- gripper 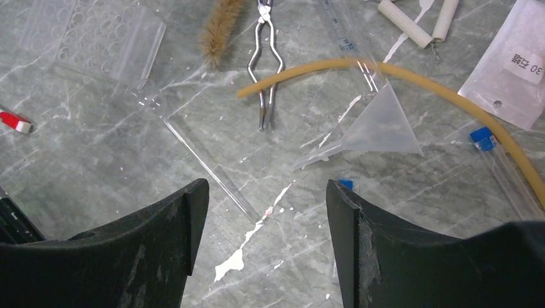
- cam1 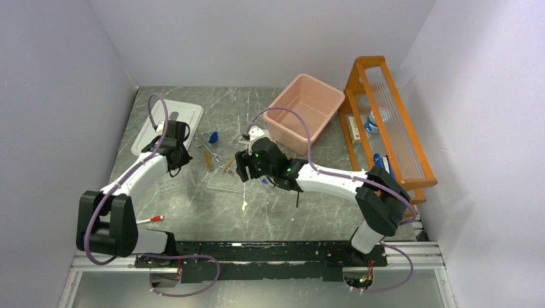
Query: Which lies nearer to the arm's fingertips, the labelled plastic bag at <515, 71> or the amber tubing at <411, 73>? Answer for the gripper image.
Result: amber tubing
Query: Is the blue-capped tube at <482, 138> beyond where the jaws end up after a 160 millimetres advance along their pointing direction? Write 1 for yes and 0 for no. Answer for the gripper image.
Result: 0
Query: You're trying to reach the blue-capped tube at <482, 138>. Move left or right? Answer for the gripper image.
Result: right
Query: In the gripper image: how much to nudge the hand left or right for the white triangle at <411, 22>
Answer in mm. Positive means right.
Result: +119
